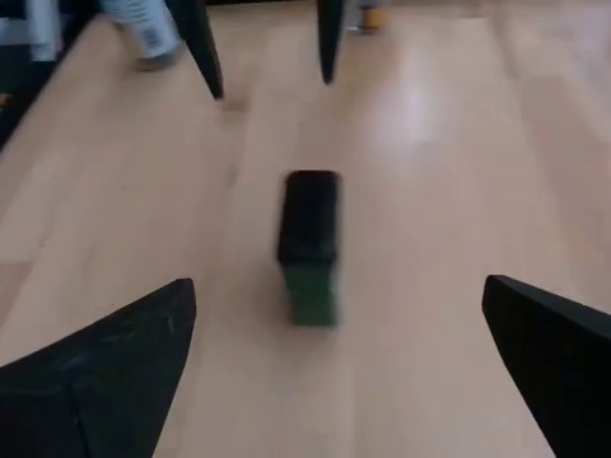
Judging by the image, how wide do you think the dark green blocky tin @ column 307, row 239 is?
Approximately 2.8 cm.
